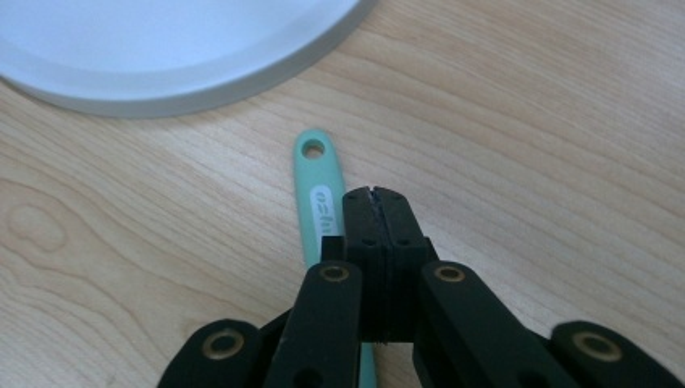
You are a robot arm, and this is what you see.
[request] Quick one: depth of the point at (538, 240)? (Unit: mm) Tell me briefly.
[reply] Around 120 mm.
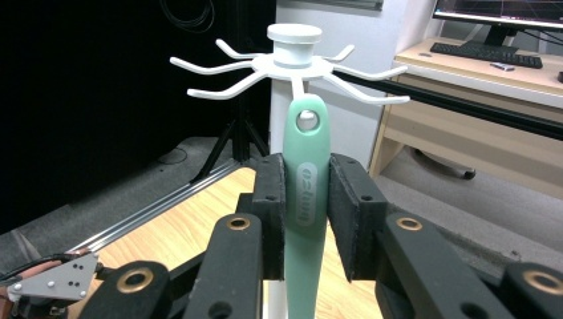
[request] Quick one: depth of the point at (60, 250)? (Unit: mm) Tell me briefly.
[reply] Around 1227 mm.
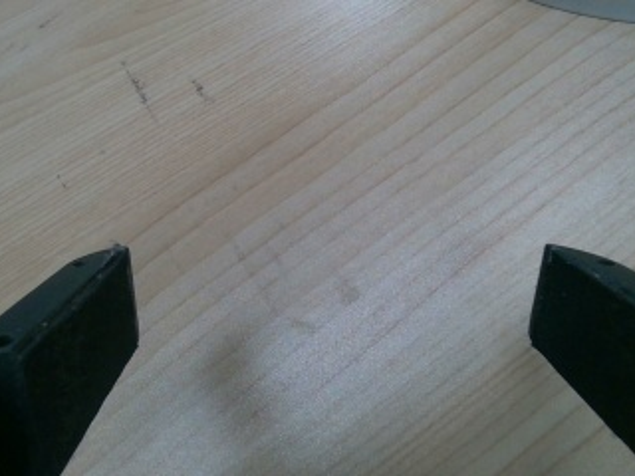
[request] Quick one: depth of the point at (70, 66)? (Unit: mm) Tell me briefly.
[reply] Around 185 mm.
